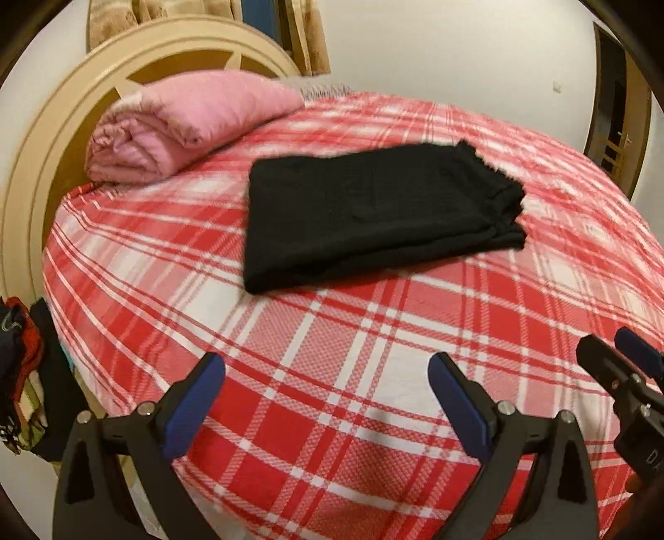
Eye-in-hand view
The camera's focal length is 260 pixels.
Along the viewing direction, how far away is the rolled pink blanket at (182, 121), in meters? 0.327 meters.
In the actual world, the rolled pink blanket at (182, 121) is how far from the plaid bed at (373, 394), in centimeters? Best guess: 48.6 centimeters.
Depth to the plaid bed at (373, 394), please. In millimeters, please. Somewhere near 146 millimeters.
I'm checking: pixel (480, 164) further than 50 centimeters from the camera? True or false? false
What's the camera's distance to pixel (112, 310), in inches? It's roughly 8.3 inches from the lens.
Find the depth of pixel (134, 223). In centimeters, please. It's roughly 30.3 centimeters from the lens.
